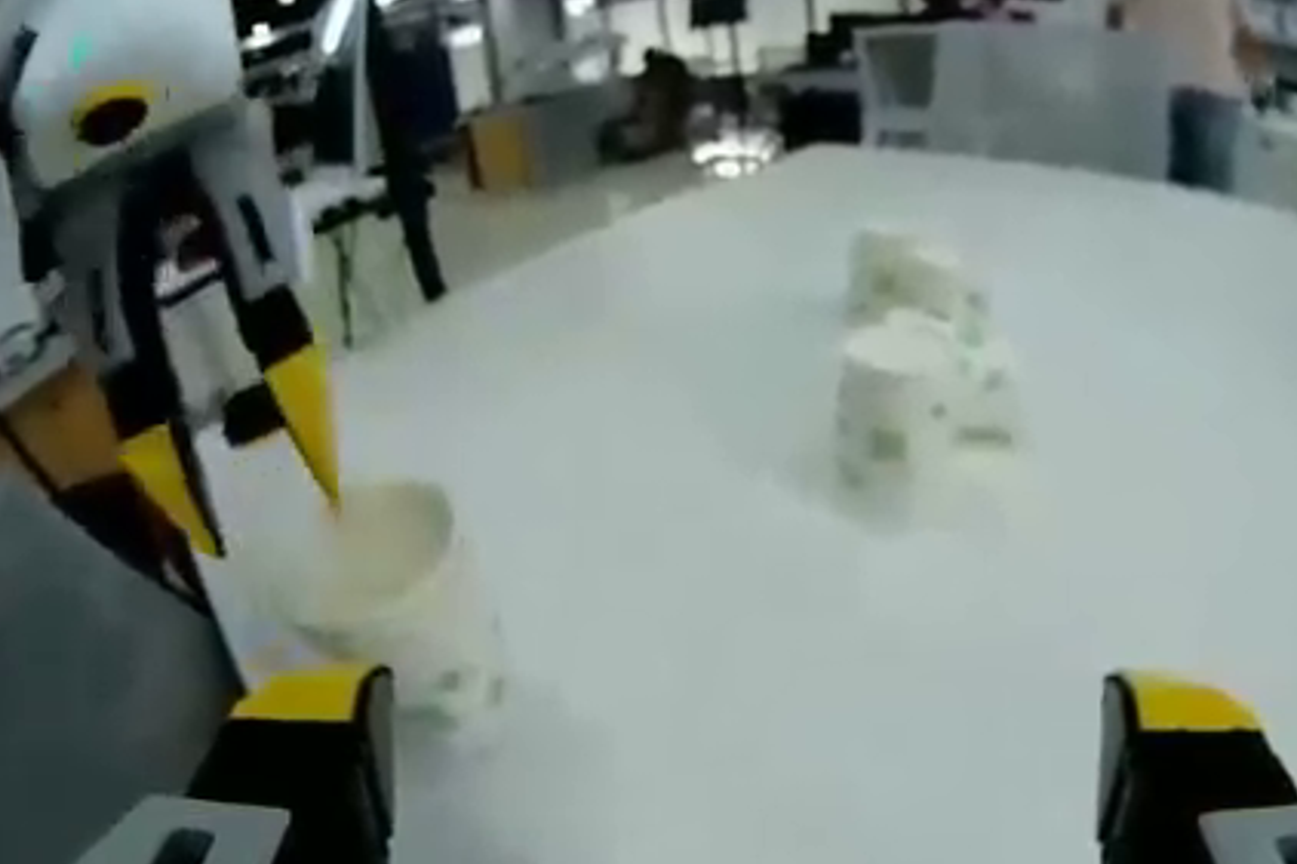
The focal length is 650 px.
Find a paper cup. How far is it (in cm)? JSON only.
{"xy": [902, 379], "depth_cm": 27.4}
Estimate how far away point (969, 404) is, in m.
0.33
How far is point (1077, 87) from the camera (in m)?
0.92
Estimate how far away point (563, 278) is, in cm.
68.4
